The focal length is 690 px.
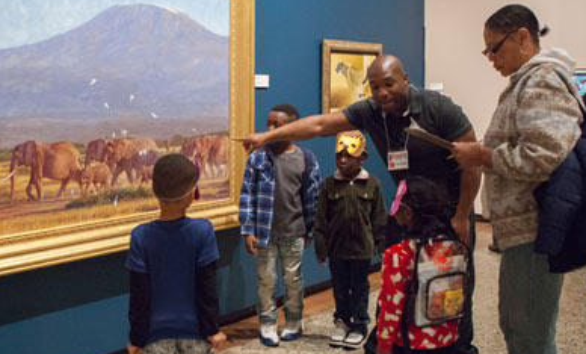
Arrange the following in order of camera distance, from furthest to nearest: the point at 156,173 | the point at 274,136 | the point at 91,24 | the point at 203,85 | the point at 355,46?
the point at 355,46 → the point at 203,85 → the point at 91,24 → the point at 274,136 → the point at 156,173

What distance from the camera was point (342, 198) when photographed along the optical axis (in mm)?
4448

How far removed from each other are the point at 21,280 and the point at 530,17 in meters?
2.83

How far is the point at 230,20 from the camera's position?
15.9 ft

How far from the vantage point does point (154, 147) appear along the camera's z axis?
4318mm

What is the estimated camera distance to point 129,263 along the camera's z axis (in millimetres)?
2655

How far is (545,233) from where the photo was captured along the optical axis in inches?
108

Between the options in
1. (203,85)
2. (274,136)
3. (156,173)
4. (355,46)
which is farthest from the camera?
(355,46)

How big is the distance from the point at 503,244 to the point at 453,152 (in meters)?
0.44

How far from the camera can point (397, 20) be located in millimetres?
6891

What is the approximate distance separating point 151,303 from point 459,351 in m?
2.07

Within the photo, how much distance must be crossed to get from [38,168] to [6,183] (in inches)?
8.3

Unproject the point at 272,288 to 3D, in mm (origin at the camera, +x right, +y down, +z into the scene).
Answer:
(-142, 748, 4639)

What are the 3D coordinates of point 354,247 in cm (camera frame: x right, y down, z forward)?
(38, 44, 439)

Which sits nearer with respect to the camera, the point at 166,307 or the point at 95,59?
the point at 166,307

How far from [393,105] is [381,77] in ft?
0.47

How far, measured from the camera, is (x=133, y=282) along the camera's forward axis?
2670 mm

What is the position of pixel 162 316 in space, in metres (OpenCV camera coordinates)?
(-0.52, 0.55, 2.67)

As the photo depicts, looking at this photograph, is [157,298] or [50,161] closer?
[157,298]

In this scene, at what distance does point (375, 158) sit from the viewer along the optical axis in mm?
6776

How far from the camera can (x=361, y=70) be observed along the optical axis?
6.33m

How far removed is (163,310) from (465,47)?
8.36 meters
